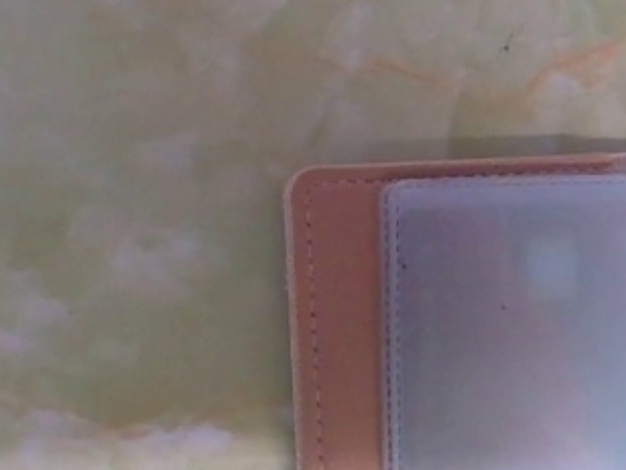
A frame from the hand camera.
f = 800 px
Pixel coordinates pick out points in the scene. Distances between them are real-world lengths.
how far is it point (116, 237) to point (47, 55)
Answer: 33 mm
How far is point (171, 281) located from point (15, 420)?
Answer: 34 mm
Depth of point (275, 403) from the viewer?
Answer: 142 mm
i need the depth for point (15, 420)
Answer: 132 mm
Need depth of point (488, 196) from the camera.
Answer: 143 mm
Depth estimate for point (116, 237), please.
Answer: 134 mm
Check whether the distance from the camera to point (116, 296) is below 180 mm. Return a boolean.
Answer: true
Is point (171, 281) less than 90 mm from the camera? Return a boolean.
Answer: false
